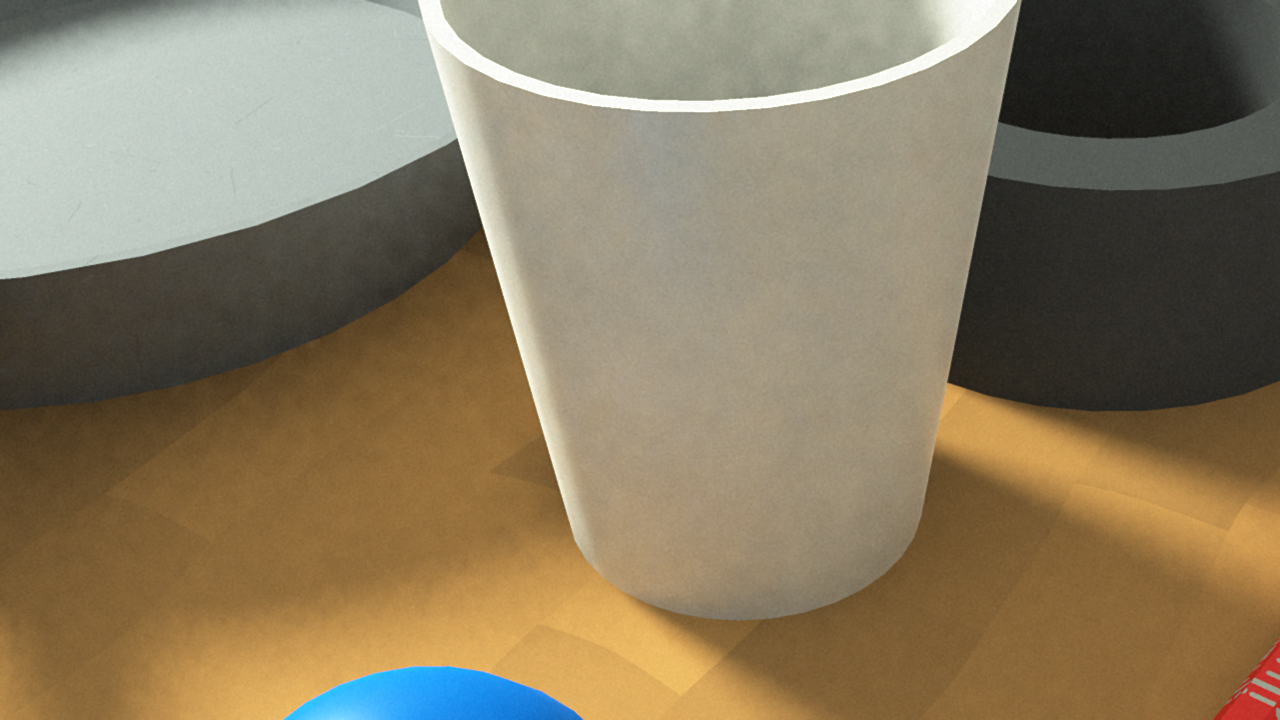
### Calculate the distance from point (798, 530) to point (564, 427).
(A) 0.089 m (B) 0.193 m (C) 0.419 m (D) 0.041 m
D

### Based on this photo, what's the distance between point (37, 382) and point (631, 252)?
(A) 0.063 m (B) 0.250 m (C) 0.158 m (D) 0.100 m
C

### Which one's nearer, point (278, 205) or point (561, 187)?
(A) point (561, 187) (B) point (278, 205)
A

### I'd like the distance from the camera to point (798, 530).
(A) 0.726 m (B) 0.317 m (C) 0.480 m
B

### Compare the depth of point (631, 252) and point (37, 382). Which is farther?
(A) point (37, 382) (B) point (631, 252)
A

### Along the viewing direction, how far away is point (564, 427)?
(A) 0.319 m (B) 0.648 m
A

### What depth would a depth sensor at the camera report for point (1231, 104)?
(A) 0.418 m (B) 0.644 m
A

